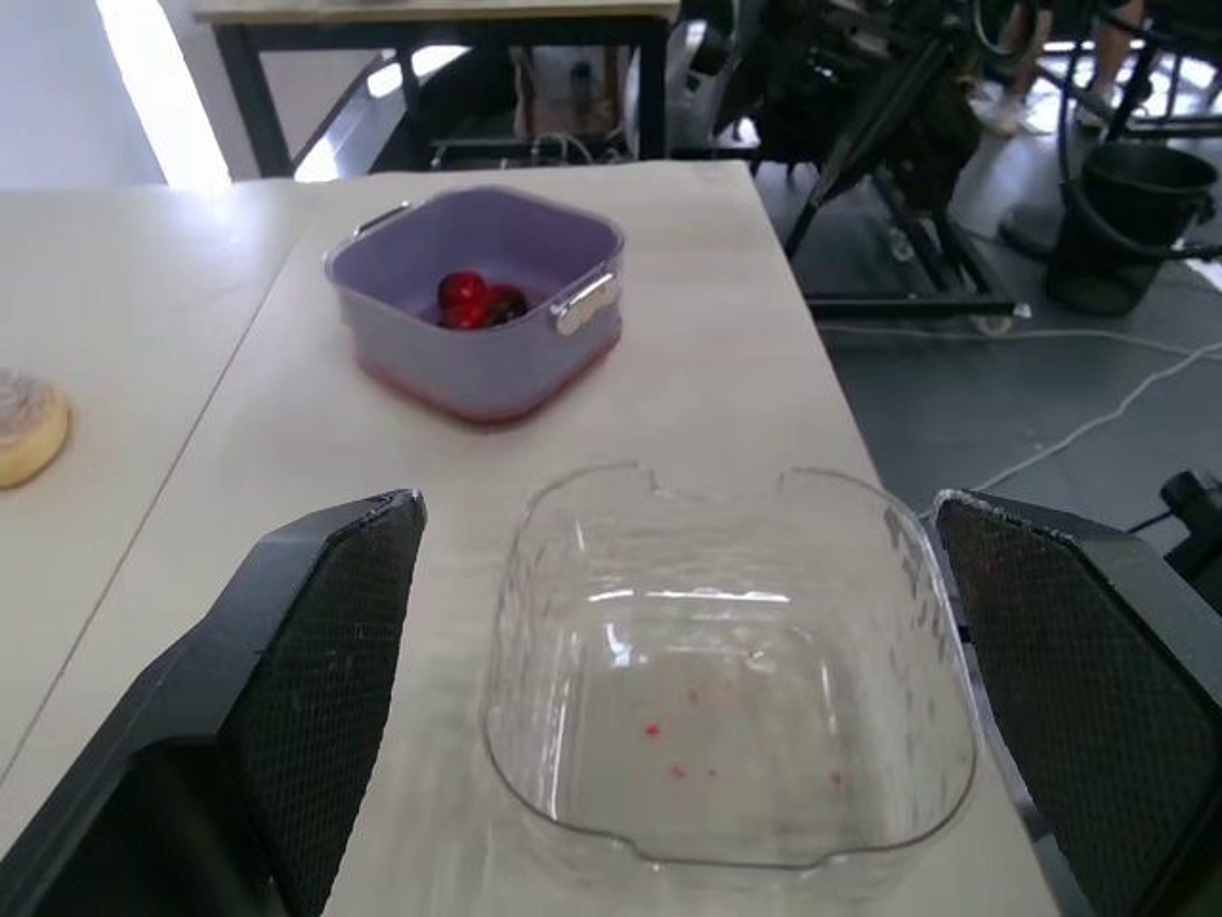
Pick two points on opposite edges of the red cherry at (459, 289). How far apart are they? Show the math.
Real size ≈ 3.1 cm
Edge pixels: (437, 294), (486, 283)
Size in pixels = sqrt((486 - 437)^2 + (294 - 283)^2) = 50 px
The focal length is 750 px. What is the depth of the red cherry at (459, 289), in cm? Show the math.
Depth = focal length * real size / size in pixels = 750 * 3.1 / 50 = 46.5 cm
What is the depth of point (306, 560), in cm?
7.2
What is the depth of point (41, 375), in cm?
47.5
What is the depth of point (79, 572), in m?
0.362
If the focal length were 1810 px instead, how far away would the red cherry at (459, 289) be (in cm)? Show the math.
Depth = focal length * real size / size in pixels = 1810 * 3.1 / 50 = 112.2 cm
